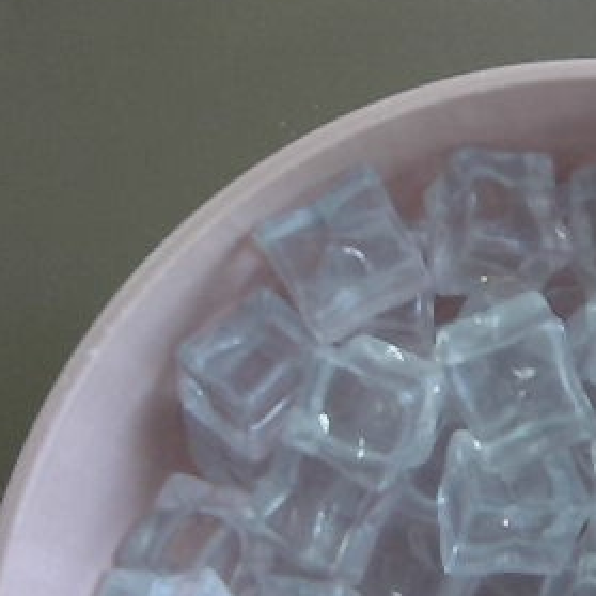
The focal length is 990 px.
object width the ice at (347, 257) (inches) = 1.0
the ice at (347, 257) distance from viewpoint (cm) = 18.5
